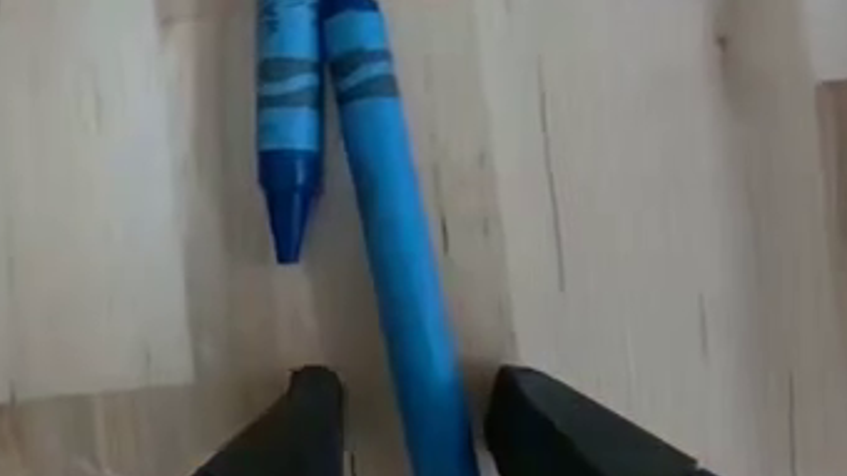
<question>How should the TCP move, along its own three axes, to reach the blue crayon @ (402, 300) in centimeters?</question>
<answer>About 0.5 centimetres left, 1.7 centimetres up and 0.7 centimetres back.</answer>
